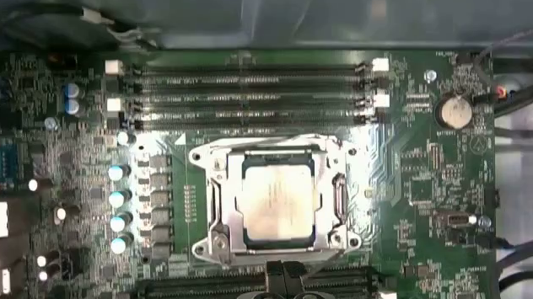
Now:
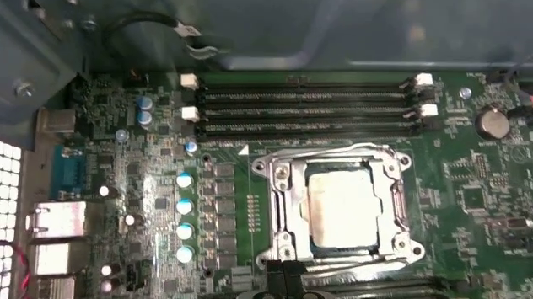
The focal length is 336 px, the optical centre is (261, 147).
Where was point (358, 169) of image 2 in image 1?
[299, 162]
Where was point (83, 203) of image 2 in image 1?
[5, 204]
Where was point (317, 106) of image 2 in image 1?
[261, 91]
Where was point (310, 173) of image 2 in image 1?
[248, 166]
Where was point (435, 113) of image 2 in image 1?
[387, 104]
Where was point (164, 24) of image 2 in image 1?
[68, 14]
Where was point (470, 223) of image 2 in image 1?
[414, 215]
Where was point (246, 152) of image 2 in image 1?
[183, 142]
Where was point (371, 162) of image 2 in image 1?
[314, 155]
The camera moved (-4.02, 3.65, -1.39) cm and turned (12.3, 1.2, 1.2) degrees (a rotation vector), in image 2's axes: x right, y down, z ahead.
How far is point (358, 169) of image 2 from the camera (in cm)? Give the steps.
Match in image 1: (299, 162)
Lens distortion: small
Corrected for the turn = (299, 162) rotated by (-12.3, -1.2, -1.2) degrees = (294, 235)
Parallax in y = 235 − 169 = 66 px
Pixels from centre = 235 − 147 = 88 px
Depth = (focal length × move down − pixels from centre × move ahead) / parallax = (336 × 3.65 − 88 × (-1.39)) / 66 = (1226.4 − (-122.32)) / 66 = 1348.72 / 66 = 20.4 cm
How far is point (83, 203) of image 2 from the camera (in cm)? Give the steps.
Match in image 1: (5, 204)
Lens distortion: small
Corrected for the turn = (5, 204) rotated by (-12.3, -1.2, -1.2) degrees = (-22, 290)
Parallax in x = -22 − 83 = -105 px
Pixels from centre = -22 − 261 = -283 px
Depth = (focal length × move right − pixels from centre × move ahead) / parallax = (336 × (-4.02) − (-283) × (-1.39)) / (-105) = (-1350.72 − 393.37) / (-105) = -1744.09 / (-105) = 16.6 cm
